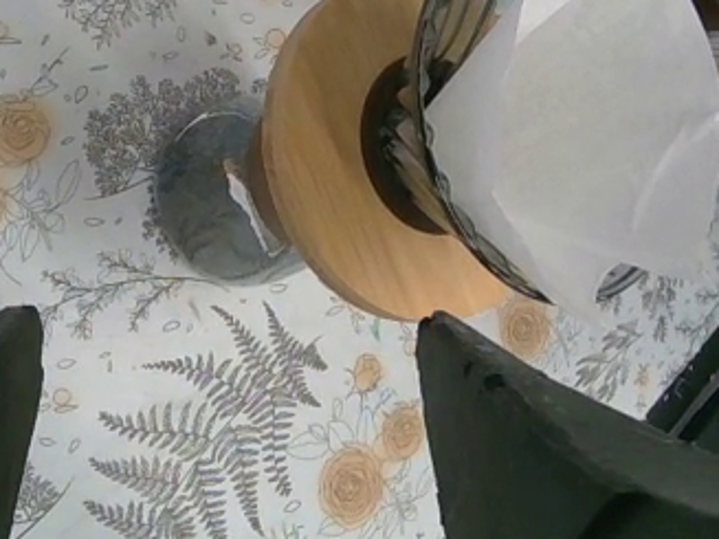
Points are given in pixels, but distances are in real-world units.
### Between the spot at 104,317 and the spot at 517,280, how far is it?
20.8 cm

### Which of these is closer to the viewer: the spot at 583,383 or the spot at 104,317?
the spot at 104,317

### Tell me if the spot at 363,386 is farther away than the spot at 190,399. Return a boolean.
true

